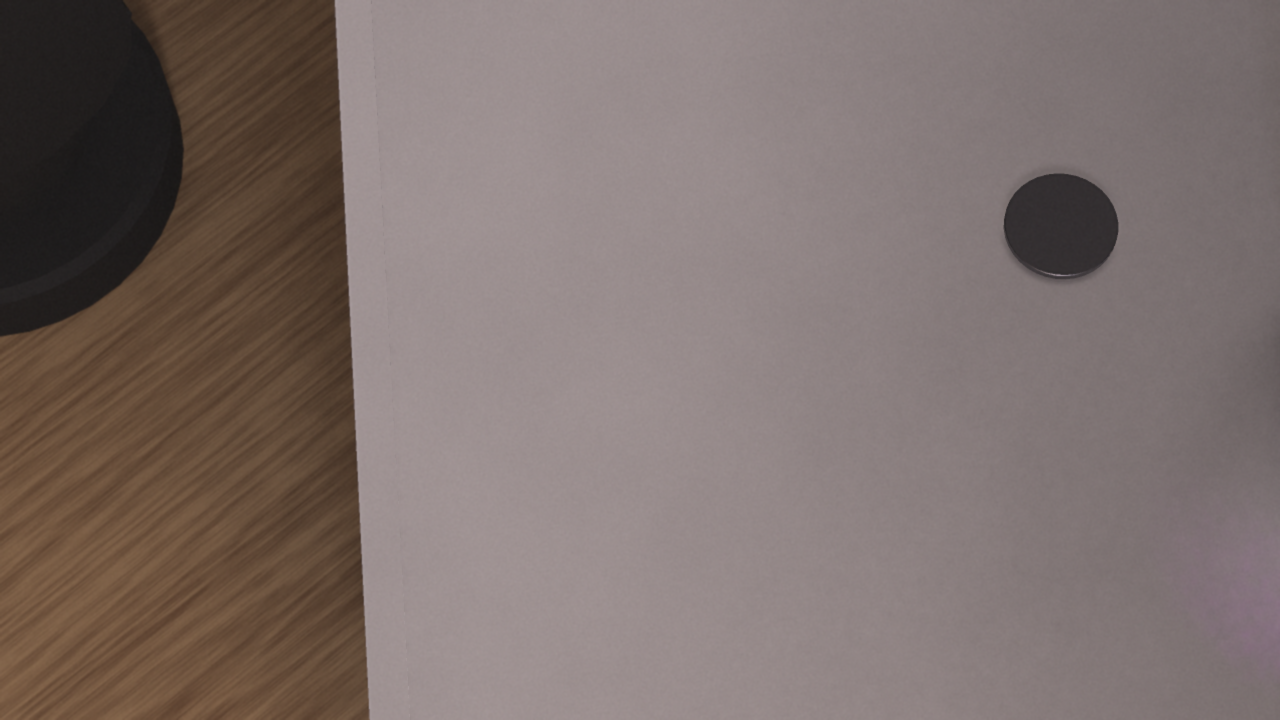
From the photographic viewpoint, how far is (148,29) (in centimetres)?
112.0

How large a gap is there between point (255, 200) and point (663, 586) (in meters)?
0.512

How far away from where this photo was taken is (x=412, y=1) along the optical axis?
669mm

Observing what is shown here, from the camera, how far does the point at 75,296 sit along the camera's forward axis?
105.8 cm

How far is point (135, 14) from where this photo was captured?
3.683 feet

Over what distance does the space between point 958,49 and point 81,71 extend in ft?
1.306

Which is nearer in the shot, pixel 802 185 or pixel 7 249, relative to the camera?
pixel 802 185

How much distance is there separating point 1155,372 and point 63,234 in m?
0.527

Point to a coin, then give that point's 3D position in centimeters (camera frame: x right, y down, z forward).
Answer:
[1061, 226], at (9.3, -2.9, 64.2)

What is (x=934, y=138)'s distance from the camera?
653 millimetres

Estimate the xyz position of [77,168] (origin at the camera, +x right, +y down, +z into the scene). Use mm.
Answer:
(-204, -70, 1058)

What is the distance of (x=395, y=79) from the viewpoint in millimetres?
661

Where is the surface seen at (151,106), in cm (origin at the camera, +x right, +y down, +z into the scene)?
(-17.9, -9.3, 106.7)

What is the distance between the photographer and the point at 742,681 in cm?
60.5

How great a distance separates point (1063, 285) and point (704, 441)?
8.7cm

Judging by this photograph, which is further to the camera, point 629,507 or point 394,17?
point 394,17

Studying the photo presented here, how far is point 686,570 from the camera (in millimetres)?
614

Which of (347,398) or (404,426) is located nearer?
(404,426)
